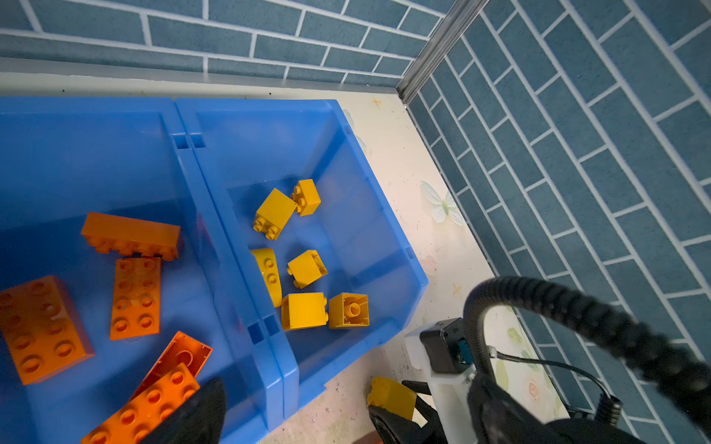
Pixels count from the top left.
After a quarter turn clockwise, is the orange brick at [127, 235] below or above the yellow brick at [302, 306]?
A. above B. below
=> A
In the camera image, which side of the orange brick at [127, 235], right or left, is the one farther from the gripper?
A. left B. right
=> A
If you pan a magnifier upward starting at the photo's bottom edge, which of the orange brick at [127, 235] or the yellow brick at [302, 306] does it pass over first?
A. the orange brick B. the yellow brick
=> B
